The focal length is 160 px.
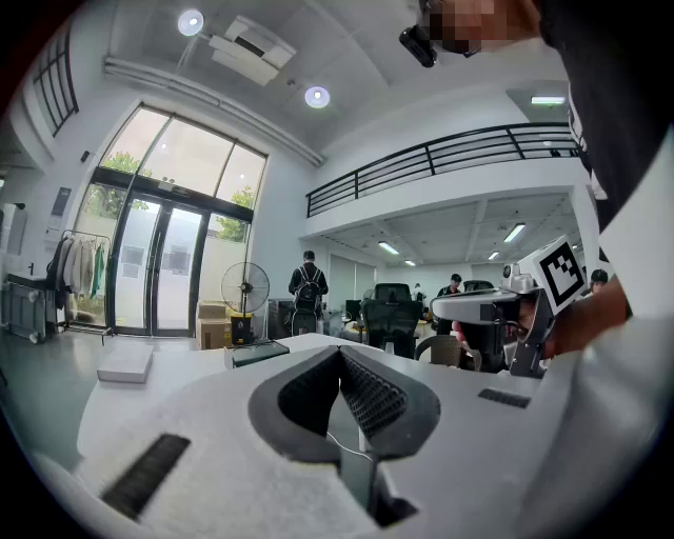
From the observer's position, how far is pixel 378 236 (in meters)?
4.440

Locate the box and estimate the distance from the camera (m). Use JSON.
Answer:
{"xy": [258, 352], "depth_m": 0.574}

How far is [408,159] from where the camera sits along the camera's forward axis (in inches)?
105.40

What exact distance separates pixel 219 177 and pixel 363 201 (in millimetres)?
3359

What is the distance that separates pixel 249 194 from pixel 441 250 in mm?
6201

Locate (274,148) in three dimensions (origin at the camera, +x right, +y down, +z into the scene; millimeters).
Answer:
(-1794, -3374, 3764)

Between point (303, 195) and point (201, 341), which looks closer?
point (201, 341)

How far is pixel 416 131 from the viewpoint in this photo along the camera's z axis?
2.616 metres

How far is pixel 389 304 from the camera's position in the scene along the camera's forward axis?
1.393m

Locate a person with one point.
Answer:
(308,284)

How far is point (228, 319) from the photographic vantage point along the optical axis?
2.427 meters

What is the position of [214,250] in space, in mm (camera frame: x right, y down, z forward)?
(-2627, -355, 2903)

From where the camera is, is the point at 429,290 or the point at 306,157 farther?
the point at 429,290

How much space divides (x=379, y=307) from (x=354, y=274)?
15.894 feet

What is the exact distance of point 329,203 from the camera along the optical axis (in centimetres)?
398.3

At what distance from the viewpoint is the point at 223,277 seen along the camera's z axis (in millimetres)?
2476

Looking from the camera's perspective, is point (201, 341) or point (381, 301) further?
point (201, 341)

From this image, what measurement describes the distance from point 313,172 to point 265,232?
9.148 ft

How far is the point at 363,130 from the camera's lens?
361.2cm
